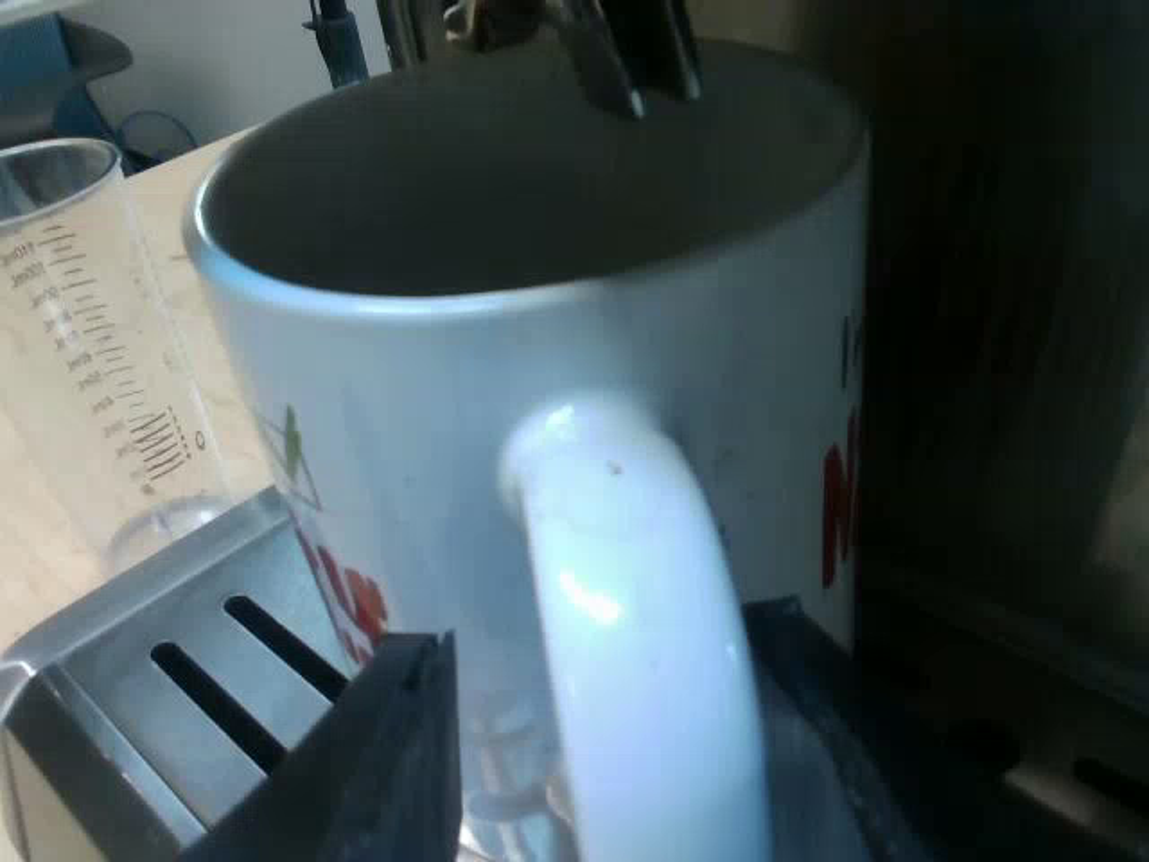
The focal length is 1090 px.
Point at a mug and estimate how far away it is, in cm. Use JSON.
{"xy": [541, 333], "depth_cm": 10.3}
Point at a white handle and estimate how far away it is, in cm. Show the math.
Pixel: (649, 656)
Opposite edges: (549, 655), (738, 615)
Size in pixels = √((738 - 549)² + (655 - 615)²) = 193 px
Real size ≈ 1.7 cm
Distance = focal length × real size / size in pixels = 1090 × 1.7 / 193 = 9.6 cm
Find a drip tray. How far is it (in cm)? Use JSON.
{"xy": [153, 701], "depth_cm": 19.3}
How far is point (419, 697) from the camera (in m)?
0.108
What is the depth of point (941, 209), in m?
0.155
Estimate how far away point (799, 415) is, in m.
0.125
